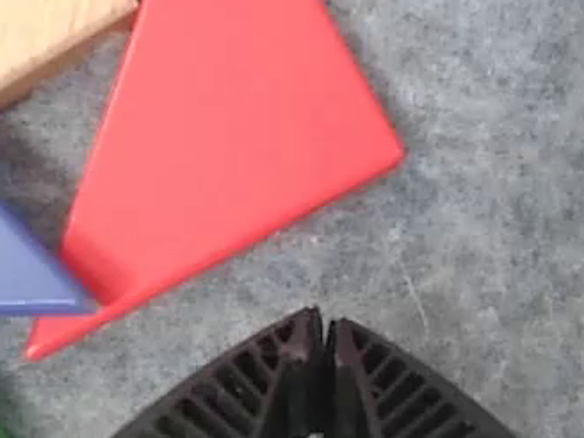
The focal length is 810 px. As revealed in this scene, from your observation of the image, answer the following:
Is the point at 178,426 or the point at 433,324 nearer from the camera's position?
the point at 178,426

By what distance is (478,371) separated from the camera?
137mm

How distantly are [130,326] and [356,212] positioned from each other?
43mm

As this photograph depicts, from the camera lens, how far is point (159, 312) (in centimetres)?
14.0

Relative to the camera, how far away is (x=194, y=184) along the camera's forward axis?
0.137 metres

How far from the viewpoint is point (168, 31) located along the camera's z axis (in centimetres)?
13.8

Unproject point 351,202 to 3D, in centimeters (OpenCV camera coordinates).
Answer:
(1.0, -0.3, 13.9)

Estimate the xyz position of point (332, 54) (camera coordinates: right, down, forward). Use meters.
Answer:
(0.007, -0.028, 0.137)

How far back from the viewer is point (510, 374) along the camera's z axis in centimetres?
13.7

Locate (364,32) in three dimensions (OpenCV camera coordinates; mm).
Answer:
(13, -33, 141)

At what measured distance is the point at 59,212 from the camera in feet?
0.463

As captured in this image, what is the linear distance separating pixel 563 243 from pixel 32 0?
0.097 m

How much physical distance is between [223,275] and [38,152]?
1.47 inches

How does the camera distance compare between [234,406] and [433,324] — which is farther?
[433,324]

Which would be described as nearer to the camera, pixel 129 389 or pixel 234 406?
pixel 234 406

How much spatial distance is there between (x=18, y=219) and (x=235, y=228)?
0.035 m

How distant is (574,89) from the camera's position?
0.138 m

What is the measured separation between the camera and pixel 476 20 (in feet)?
0.461

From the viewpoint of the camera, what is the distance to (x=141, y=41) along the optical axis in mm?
138

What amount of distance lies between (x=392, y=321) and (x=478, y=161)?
0.031 meters

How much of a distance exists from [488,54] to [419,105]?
1.6cm
